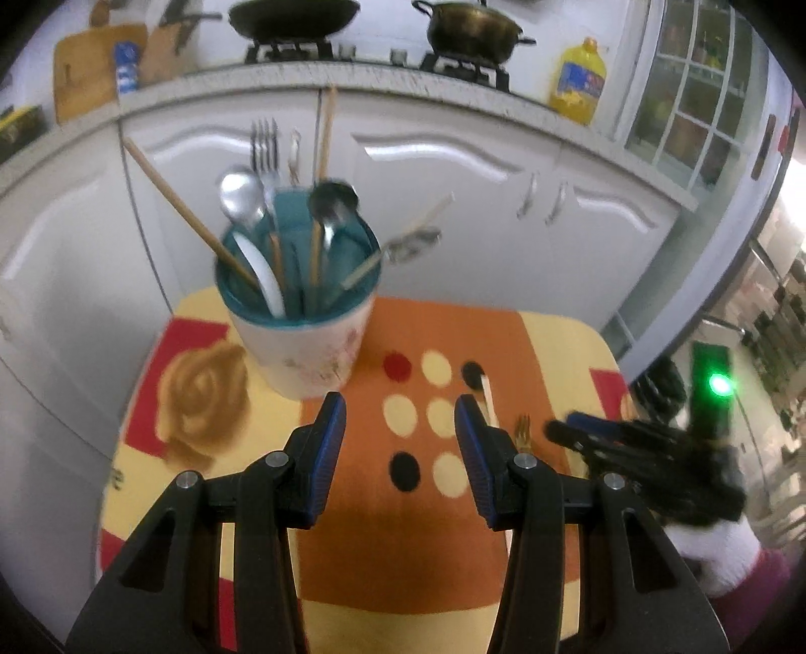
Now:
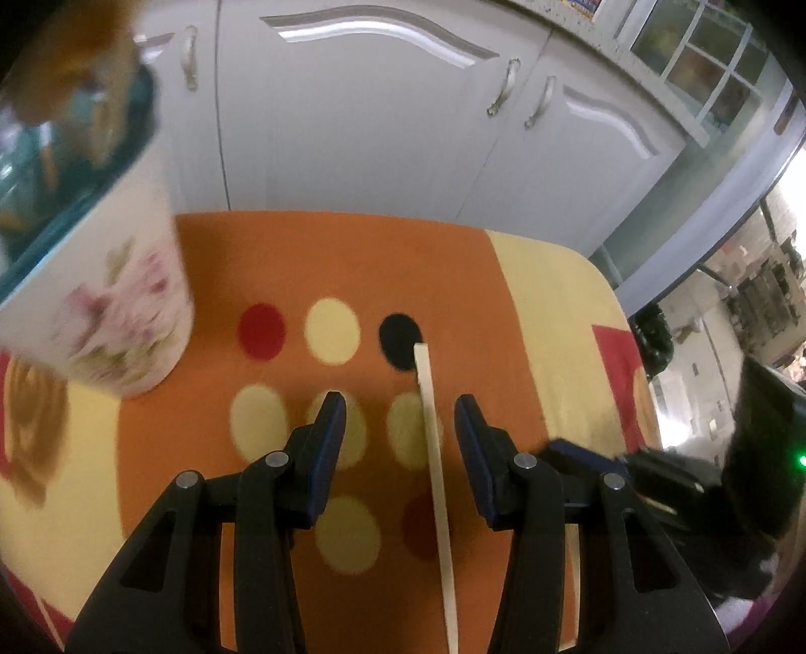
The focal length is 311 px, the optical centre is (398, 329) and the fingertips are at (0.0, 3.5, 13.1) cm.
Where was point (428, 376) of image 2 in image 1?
[490, 397]
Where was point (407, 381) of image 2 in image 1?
[479, 397]
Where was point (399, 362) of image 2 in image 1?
[474, 386]
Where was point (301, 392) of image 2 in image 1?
[423, 400]
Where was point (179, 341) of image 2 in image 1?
[349, 368]
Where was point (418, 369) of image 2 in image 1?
[484, 391]
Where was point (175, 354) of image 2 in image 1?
[345, 375]
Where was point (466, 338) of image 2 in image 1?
[510, 377]
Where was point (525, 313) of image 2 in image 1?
[544, 363]
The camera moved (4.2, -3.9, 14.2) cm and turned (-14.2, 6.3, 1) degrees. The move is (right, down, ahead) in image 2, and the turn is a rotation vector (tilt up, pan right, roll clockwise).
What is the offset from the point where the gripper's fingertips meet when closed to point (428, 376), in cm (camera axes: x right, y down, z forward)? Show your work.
Same point in image 1: (490, 397)
Lens distortion: too large to triangulate
Depth: about 17.0 cm
Right of the camera = (x - centre x) * depth / focal length = (428 - 398) * 17.0 / 311 = 1.6 cm
Down from the camera = (y - centre y) * depth / focal length = (376 - 329) * 17.0 / 311 = 2.6 cm
From the fingertips = (right, down, depth) - fingertips = (1.6, 2.6, 17.0) - (0.0, 3.5, 13.1) = (1.6, -0.9, 3.9) cm
Is that point where the fingertips would close? no
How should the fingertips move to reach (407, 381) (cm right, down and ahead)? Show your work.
Same point in image 1: (479, 397)
Lens distortion: small
With the camera's turn undone = (479, 397) rotated by (14.2, -6.3, -1) degrees = (442, 317)
Disparity in y = 317 - 381 = -64 px
Pixels from centre = 317 - 329 = -12 px
Depth = (focal length * move down - pixels from centre * move ahead) / disparity = (311 * (-3.9) - (-12) * 14.2) / (-64) = (-1212.9 - (-170.4)) / (-64) = -1042.5 / (-64) = 16.3 cm
Right of the camera = (x - centre x) * depth / focal length = (407 - 398) * 16.3 / 311 = 0.5 cm
Down from the camera = (y - centre y) * depth / focal length = (381 - 329) * 16.3 / 311 = 2.7 cm
From the fingertips = (right, down, depth) - fingertips = (0.5, 2.7, 16.3) - (0.0, 3.5, 13.1) = (0.5, -0.8, 3.2) cm
Is that point where the fingertips would close? no
